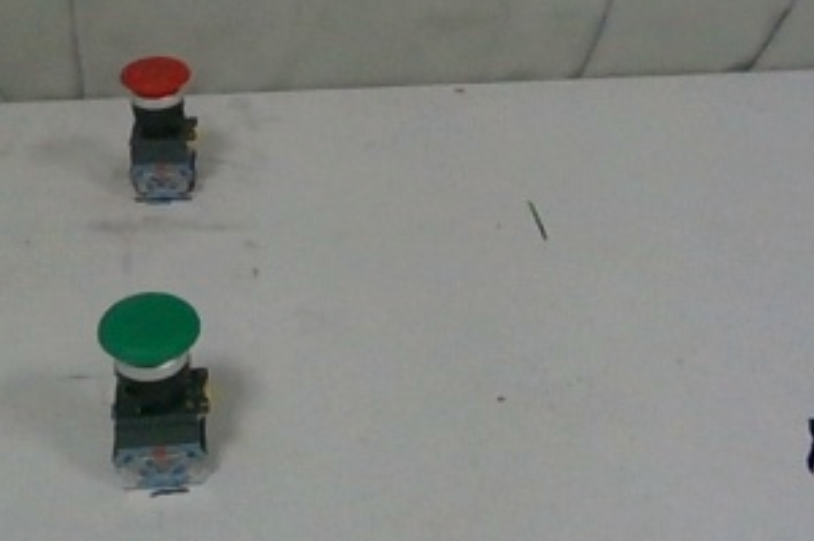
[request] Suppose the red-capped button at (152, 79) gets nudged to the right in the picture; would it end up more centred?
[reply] yes
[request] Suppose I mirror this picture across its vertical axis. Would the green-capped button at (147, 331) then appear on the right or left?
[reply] right
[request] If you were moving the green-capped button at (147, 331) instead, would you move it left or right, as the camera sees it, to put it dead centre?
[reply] right
